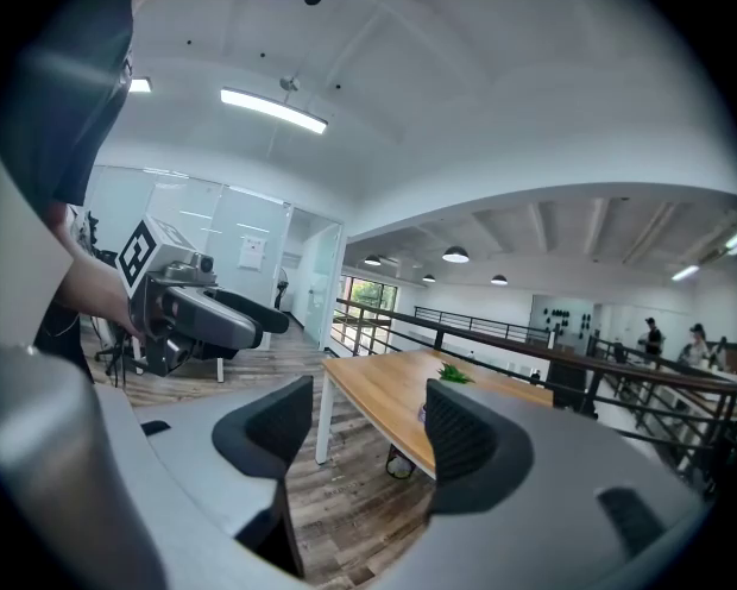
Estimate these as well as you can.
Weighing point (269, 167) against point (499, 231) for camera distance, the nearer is point (269, 167).
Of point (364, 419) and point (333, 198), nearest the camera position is point (364, 419).
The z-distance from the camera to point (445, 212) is 1.7 m.
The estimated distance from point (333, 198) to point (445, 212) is 2.1 m.
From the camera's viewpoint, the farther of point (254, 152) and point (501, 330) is point (501, 330).
